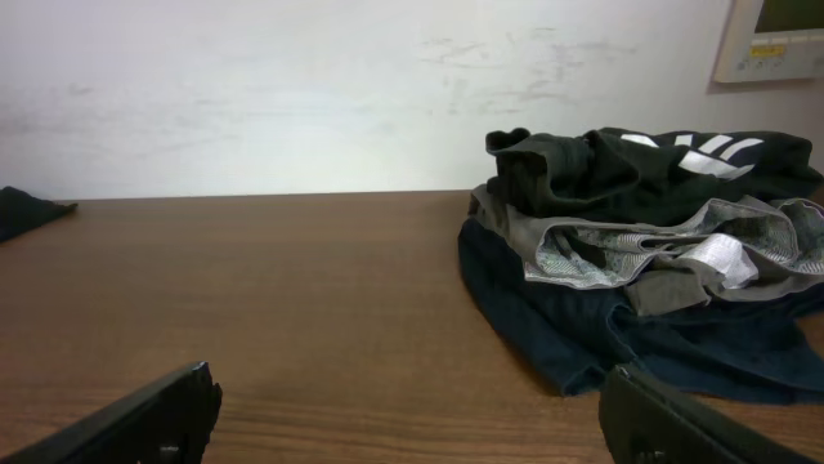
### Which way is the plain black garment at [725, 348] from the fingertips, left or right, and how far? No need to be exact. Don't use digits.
Twenty-three centimetres right

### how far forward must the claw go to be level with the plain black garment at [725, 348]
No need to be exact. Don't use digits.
Seventeen centimetres

